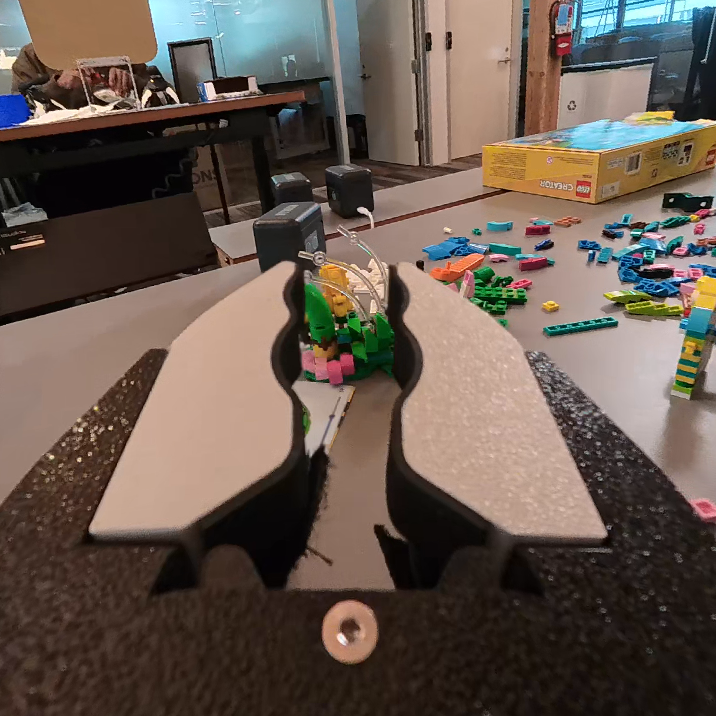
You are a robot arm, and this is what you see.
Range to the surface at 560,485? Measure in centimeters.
Depth: 7.3 cm.

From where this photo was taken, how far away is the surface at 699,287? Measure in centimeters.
Maybe 24.0 cm.

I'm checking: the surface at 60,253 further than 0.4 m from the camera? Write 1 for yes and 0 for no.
1

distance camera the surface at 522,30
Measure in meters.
I'd estimate 4.564 m.

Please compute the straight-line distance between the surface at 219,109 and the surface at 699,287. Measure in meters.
~1.630 m

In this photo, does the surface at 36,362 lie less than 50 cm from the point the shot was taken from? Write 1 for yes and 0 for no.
1

